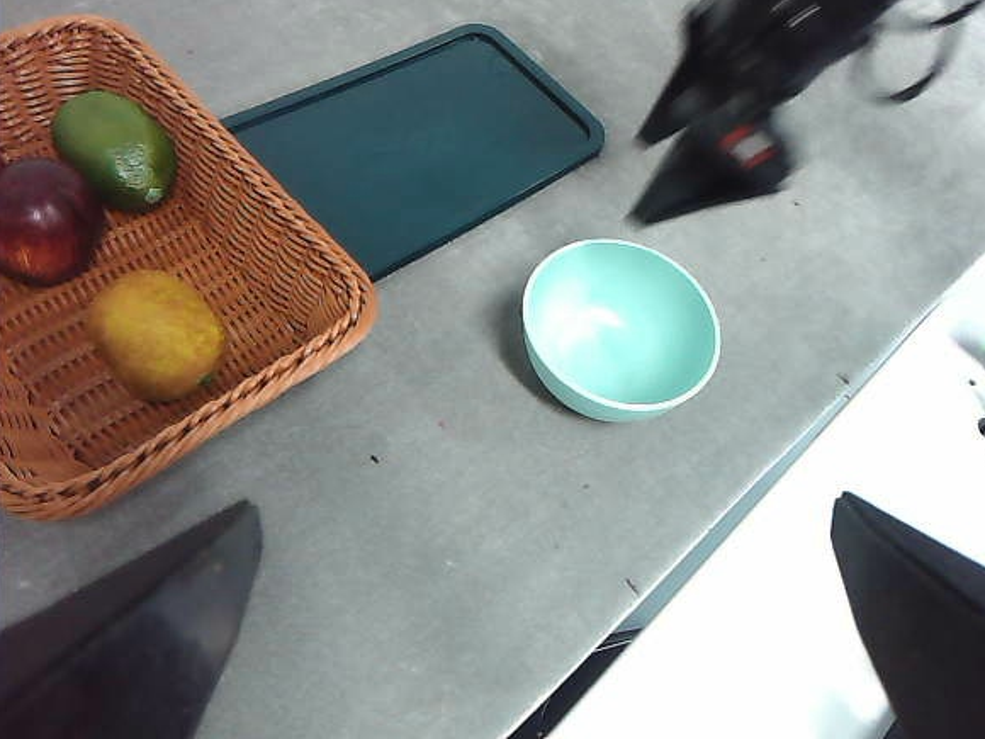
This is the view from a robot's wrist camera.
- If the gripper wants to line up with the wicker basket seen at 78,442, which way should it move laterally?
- left
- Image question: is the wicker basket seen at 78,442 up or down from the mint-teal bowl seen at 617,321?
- down
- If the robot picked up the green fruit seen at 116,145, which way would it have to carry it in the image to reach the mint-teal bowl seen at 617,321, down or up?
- down
